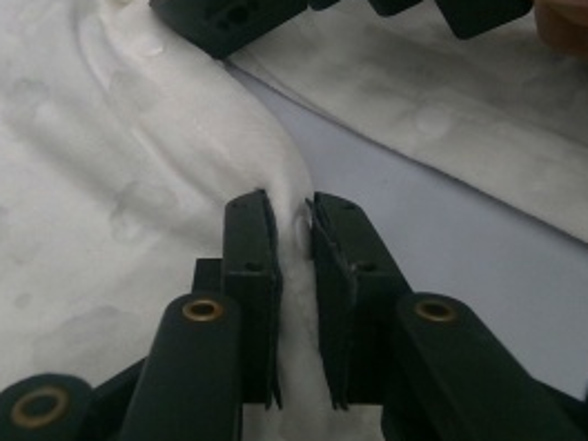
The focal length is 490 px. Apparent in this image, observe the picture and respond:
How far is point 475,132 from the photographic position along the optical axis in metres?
0.122

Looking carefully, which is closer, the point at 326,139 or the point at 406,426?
the point at 406,426

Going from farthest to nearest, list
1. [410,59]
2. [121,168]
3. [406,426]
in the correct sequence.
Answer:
[410,59], [121,168], [406,426]

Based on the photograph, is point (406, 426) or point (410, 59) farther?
point (410, 59)

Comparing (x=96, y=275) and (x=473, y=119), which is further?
(x=473, y=119)

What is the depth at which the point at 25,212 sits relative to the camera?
9.0 centimetres

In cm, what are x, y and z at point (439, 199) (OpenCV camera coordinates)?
(3.1, -0.5, 10.9)

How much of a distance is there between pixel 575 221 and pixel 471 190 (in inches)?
0.83

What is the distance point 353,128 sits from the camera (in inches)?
4.71

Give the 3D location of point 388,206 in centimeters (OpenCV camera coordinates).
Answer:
(2.0, -0.3, 10.6)

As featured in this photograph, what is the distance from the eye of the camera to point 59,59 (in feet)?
0.379

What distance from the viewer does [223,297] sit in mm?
71

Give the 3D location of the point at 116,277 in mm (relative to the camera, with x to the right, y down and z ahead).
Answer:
(-33, 11, 88)

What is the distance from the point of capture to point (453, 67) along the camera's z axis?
0.454 ft

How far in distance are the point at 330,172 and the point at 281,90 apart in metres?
0.031

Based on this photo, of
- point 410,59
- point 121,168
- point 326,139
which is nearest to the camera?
point 121,168

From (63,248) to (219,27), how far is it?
6.6 cm

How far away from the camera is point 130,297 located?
8.6 cm

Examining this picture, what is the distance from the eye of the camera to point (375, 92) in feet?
0.420

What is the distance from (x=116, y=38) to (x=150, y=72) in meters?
0.020

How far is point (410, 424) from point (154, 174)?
0.066 meters

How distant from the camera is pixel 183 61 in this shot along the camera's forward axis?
0.122m

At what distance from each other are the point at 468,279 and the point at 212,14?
0.084 meters
